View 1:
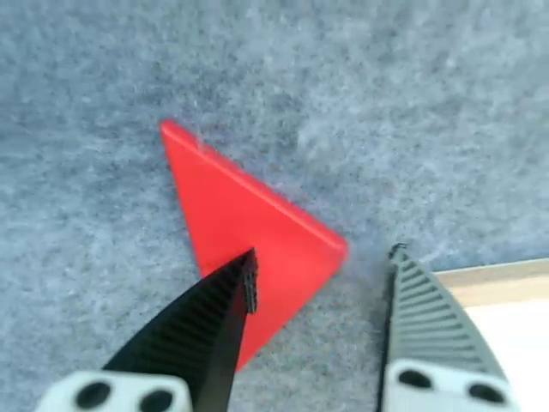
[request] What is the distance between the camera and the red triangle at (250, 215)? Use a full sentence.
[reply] Measured from the camera, the red triangle at (250, 215) is 11.6 cm away.
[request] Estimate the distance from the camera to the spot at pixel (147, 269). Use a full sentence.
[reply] Looking through the camera, the spot at pixel (147, 269) is about 12.9 cm away.
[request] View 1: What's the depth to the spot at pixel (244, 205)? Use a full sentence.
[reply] Seen from the camera, the spot at pixel (244, 205) lies at a depth of 11.5 cm.
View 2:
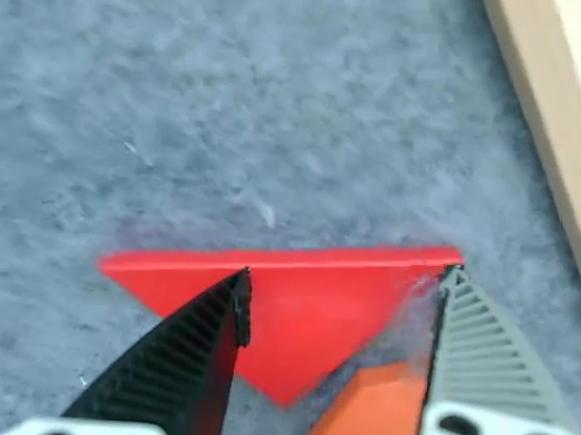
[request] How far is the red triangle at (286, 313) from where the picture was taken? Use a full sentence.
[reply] The distance from the camera to the red triangle at (286, 313) is 13.0 cm.
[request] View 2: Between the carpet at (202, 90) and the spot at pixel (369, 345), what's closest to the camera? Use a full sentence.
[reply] Depth-wise, of the carpet at (202, 90) and the spot at pixel (369, 345), the nearer is the carpet at (202, 90).
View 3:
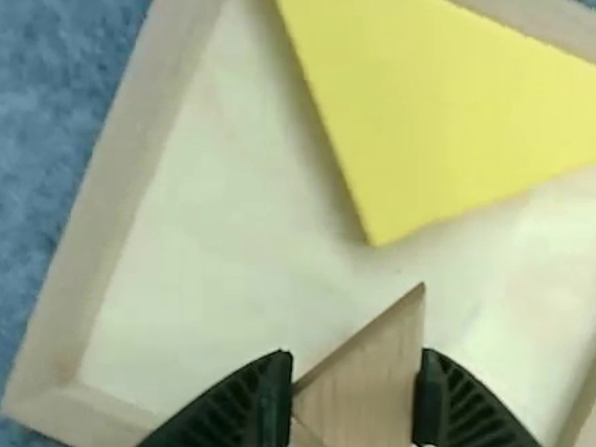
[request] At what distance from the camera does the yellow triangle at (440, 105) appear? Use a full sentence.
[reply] Along the camera's viewing axis, the yellow triangle at (440, 105) is 11.7 cm out.
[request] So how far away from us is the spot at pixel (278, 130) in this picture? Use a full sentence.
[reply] The z-distance from the camera to the spot at pixel (278, 130) is 12.8 cm.
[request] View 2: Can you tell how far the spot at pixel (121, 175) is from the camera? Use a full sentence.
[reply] The camera sees the spot at pixel (121, 175) at a depth of 12.1 cm.
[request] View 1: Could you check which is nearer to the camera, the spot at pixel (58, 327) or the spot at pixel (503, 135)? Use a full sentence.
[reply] Comparing how far the spot at pixel (58, 327) and the spot at pixel (503, 135) are from the camera, the nearer is the spot at pixel (503, 135).
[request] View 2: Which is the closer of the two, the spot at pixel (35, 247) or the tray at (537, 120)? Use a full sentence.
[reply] Looking at the spot at pixel (35, 247) and the tray at (537, 120), what sits nearer the lens is the tray at (537, 120).
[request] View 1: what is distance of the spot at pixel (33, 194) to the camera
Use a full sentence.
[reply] Looking through the camera, the spot at pixel (33, 194) is about 11.8 cm away.
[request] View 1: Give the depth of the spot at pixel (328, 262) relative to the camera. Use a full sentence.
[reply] From the lens, the spot at pixel (328, 262) is about 12.1 cm away.
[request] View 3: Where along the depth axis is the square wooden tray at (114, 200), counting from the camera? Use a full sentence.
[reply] The distance between the lens and the square wooden tray at (114, 200) is 12.6 cm.
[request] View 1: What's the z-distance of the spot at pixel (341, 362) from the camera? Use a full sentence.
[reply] The spot at pixel (341, 362) has a depth from the camera of 14.8 cm.
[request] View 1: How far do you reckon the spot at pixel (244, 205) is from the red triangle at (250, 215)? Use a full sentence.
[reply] From the spot at pixel (244, 205) to the red triangle at (250, 215) it is 0.4 cm.
